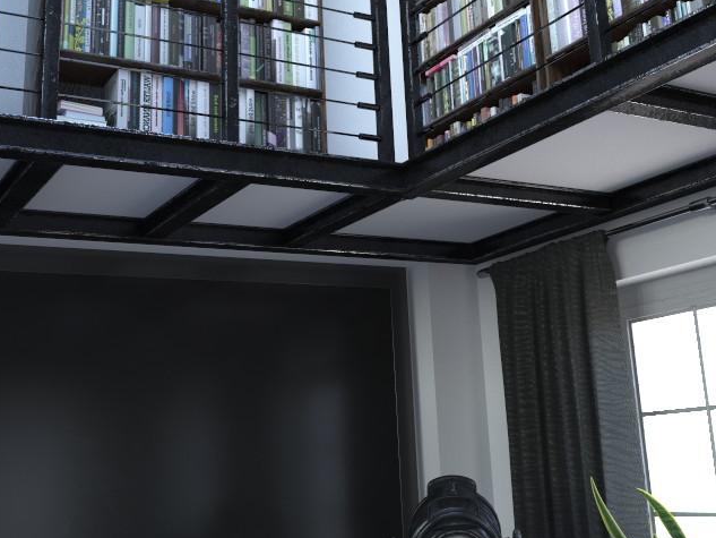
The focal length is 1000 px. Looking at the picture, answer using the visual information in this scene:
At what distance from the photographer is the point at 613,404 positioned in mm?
3460

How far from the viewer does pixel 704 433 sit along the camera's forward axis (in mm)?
3413

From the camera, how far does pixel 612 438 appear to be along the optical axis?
344 centimetres

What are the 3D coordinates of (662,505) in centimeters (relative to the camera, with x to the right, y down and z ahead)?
(99, 76, 328)

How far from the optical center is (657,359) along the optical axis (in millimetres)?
3608

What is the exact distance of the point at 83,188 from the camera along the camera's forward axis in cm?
319

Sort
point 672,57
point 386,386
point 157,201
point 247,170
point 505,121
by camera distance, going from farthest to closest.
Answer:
point 386,386 > point 157,201 > point 247,170 > point 505,121 > point 672,57

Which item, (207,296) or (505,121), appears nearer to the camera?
(505,121)

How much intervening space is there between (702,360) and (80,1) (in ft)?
8.03

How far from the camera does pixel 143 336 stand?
3.72 metres

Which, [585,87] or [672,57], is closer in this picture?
[672,57]

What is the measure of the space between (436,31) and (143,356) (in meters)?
1.81

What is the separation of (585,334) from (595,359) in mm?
121

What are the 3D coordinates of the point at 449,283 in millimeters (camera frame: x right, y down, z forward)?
(391, 62, 4287)

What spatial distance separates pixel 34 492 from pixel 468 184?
175 centimetres

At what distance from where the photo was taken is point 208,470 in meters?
3.75

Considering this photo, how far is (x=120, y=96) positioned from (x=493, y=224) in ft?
4.93

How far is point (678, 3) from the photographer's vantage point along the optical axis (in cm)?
302

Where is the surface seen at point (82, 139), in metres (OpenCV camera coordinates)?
(-0.72, -0.34, 2.66)

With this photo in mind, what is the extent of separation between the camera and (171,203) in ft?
11.0

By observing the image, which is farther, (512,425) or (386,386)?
(386,386)

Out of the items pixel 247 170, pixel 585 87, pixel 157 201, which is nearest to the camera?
pixel 585 87

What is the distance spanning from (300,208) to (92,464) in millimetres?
1113
